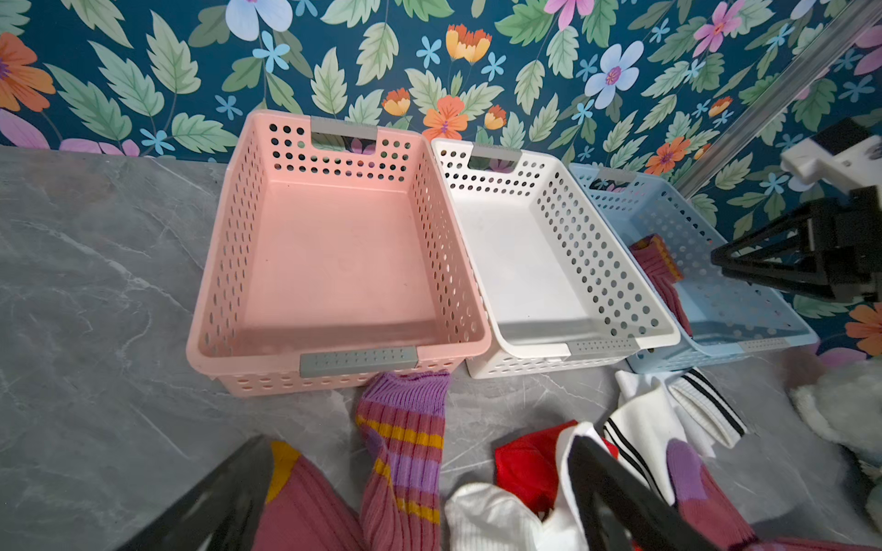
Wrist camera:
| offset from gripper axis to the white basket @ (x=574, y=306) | 19.7cm right, then 13.0cm down |
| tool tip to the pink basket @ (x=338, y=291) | 25.5cm |
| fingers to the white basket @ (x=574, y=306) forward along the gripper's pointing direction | 28.7cm |
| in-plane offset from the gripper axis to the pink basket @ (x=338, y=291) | 9.4cm left, then 7.4cm down |
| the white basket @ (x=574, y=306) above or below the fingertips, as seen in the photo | above |
